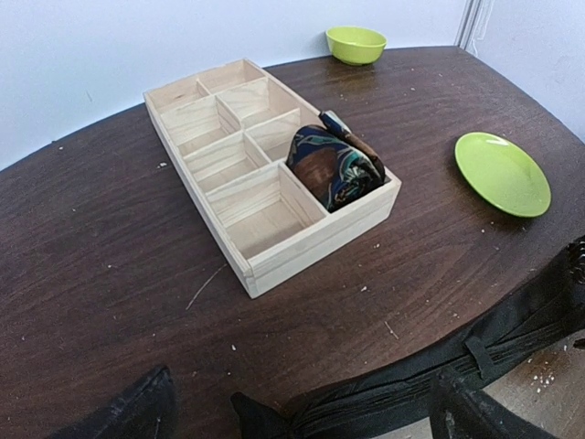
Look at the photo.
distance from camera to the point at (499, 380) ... 21.2 centimetres.
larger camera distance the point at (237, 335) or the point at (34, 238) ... The point at (34, 238).
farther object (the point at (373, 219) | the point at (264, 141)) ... The point at (264, 141).
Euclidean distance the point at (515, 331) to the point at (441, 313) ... 8.4 centimetres.
